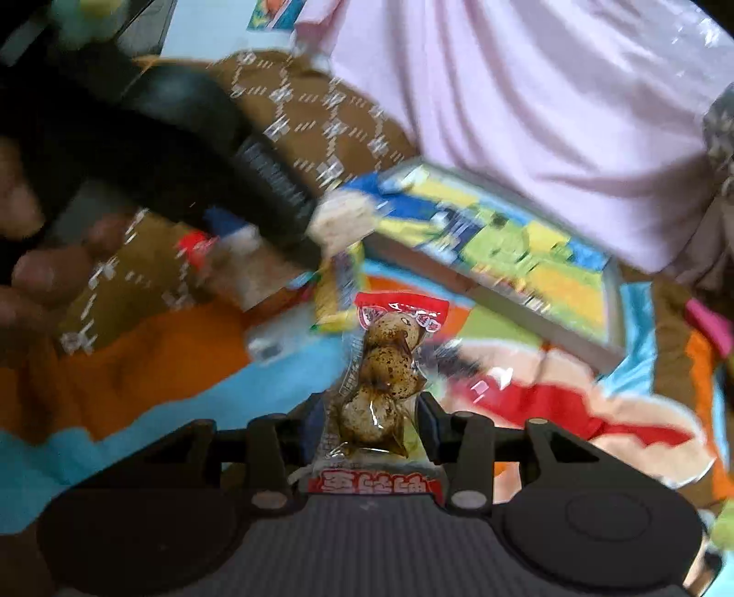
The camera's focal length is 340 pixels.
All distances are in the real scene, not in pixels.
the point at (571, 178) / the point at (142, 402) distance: 24.2 in.
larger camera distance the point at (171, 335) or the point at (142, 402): The point at (171, 335).
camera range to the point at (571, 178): 17.7 in.
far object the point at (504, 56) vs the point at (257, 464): The point at (504, 56).
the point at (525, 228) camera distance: 18.1 in.
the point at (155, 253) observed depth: 10.4 in.
